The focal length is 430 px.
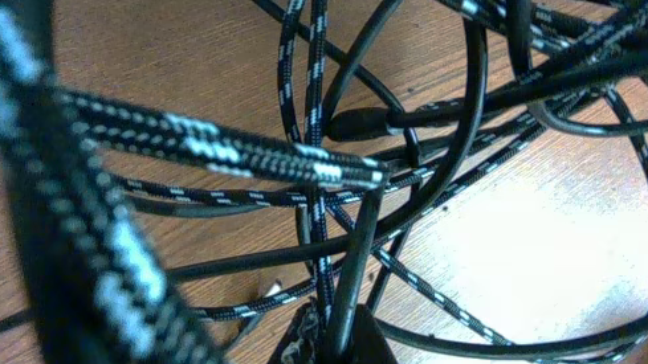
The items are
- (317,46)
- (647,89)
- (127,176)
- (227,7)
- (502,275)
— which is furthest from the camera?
(647,89)

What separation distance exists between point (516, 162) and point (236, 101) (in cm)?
22.8

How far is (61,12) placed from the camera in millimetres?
244

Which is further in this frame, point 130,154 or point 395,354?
point 395,354

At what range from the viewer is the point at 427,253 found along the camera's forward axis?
1.003ft

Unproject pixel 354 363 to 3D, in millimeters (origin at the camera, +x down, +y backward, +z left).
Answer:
(29, -69, -5)

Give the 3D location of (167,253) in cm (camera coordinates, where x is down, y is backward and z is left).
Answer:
(4.0, -24.8, 8.8)

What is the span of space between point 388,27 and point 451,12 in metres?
0.063

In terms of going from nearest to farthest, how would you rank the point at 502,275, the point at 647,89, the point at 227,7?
the point at 227,7, the point at 502,275, the point at 647,89

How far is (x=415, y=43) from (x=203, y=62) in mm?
159

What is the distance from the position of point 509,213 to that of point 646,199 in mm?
177

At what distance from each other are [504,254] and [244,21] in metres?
0.256

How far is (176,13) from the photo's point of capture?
10.48 inches

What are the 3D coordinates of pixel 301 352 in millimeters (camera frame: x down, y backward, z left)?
(28, -71, 4)

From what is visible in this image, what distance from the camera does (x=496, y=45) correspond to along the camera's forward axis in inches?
13.85

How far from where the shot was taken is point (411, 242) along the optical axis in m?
0.302

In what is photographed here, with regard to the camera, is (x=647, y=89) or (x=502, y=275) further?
(x=647, y=89)

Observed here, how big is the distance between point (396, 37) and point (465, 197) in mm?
132

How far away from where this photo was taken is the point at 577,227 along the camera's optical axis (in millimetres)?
362

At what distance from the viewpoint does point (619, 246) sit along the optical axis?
37.8 centimetres

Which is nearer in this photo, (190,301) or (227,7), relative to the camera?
(190,301)

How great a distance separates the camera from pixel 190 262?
0.252 meters

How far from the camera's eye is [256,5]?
0.285m
